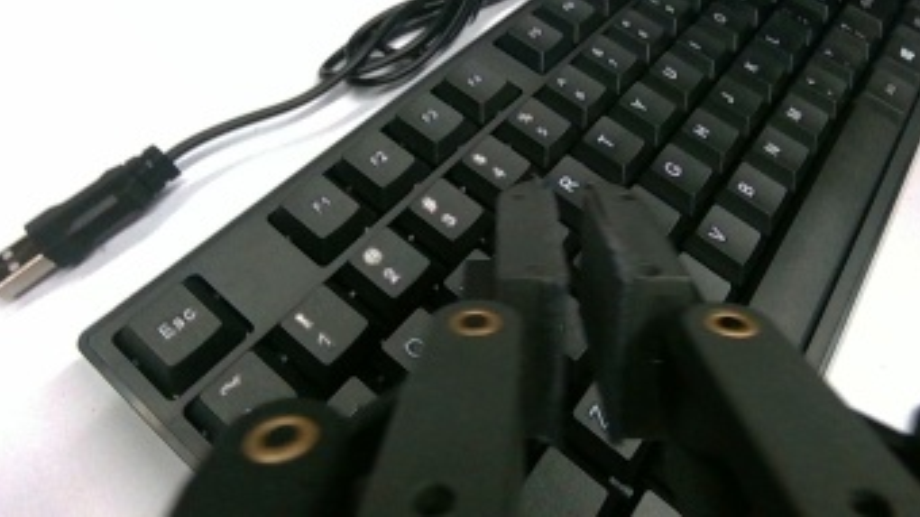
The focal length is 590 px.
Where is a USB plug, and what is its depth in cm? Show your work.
Location: (74, 226)
Edge pixels: (65, 201), (97, 248)
Span in the image = √((97 - 65)² + (248 - 201)²) = 57 px
True span ≈ 1.3 cm
Depth = focal length × true span / span in the image = 590 × 1.3 / 57 = 13.5 cm
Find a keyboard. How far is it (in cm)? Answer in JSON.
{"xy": [710, 77], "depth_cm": 18.7}
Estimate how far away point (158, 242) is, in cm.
14.9
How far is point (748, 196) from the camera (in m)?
0.158
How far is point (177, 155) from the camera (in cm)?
15.7
